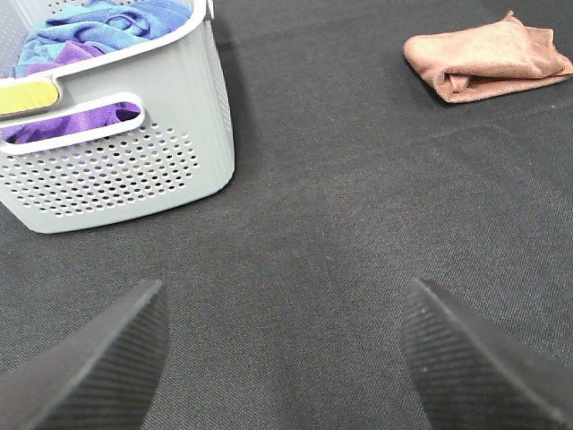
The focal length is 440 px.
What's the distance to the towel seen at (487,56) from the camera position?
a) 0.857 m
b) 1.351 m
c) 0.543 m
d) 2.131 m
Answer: c) 0.543 m
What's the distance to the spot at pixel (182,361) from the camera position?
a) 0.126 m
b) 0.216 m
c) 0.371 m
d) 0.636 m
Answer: c) 0.371 m
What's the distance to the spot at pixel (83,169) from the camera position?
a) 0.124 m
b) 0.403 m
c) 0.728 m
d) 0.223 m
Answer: b) 0.403 m
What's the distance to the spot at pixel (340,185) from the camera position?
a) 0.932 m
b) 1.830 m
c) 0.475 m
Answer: c) 0.475 m
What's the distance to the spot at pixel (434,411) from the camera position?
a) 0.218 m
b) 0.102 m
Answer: b) 0.102 m
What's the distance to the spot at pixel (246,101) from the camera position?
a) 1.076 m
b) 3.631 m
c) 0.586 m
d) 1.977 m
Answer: c) 0.586 m
